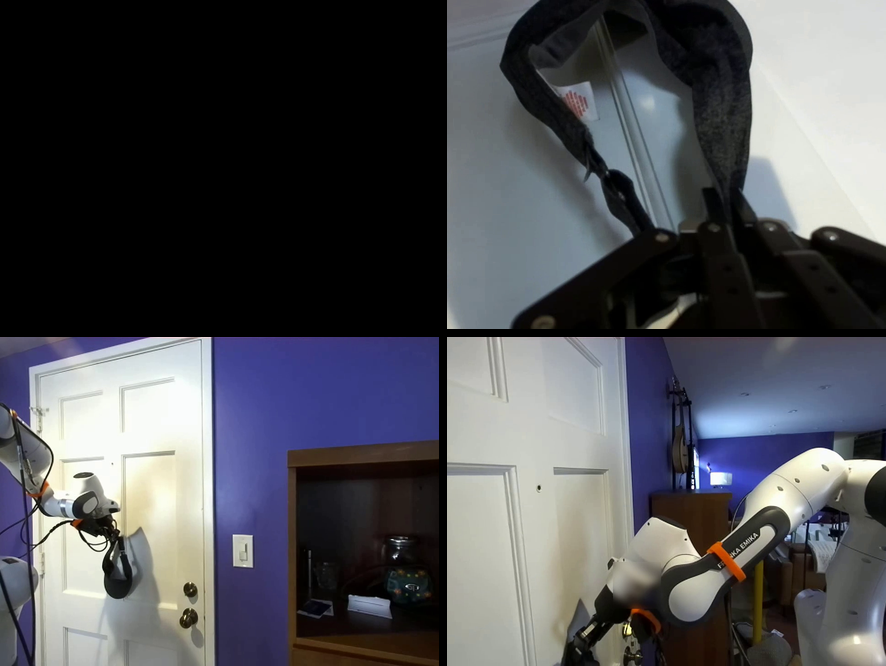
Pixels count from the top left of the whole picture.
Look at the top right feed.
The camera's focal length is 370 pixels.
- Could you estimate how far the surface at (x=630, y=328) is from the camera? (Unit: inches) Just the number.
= 4.1
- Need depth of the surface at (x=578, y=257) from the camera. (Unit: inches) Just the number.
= 9.3
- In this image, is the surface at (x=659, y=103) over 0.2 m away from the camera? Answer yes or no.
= yes
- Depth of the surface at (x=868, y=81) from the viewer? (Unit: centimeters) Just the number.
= 29.1
